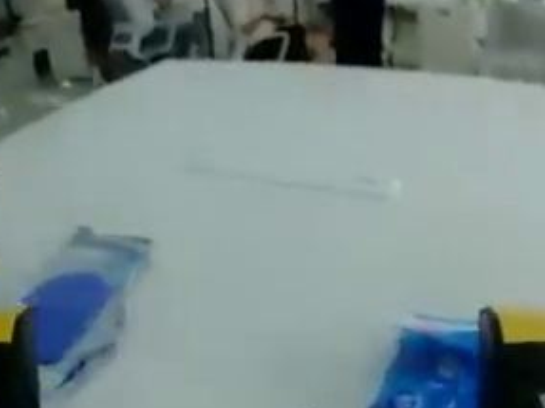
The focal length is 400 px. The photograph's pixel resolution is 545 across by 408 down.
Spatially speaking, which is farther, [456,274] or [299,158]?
[299,158]

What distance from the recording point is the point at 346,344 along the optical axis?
0.307 metres

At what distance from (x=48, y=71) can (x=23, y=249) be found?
5.095m

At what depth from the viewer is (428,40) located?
2.648 metres

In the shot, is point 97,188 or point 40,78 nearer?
point 97,188

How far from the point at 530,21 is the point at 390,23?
4.136 ft

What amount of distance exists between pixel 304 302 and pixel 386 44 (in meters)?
2.869

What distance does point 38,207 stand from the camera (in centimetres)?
48.8

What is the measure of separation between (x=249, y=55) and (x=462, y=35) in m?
1.552

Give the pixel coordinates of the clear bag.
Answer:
(78, 302)

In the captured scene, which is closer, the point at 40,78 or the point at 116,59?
the point at 116,59

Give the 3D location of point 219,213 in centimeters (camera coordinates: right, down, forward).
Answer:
(-6.2, 1.2, 47.3)

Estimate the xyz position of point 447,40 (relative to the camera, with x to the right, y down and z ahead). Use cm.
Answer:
(129.8, -114.4, 257.1)

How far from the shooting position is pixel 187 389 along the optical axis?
10.79 inches

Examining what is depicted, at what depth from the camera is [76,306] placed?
330mm

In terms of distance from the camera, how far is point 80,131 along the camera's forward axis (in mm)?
714

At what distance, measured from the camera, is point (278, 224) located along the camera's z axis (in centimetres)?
45.0

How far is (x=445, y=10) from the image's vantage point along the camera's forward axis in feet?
8.122

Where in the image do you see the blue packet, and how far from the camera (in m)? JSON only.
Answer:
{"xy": [432, 378], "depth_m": 0.249}
